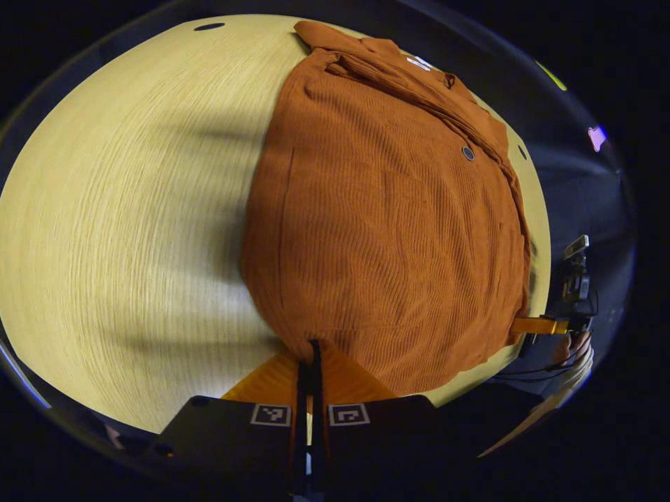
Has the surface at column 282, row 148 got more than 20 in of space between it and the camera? No
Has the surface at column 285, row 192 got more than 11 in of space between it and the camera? No
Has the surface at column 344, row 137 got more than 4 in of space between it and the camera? Yes
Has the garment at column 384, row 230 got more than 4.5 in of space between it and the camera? Yes
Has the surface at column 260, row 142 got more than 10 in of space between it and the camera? No
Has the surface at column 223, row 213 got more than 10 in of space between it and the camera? No
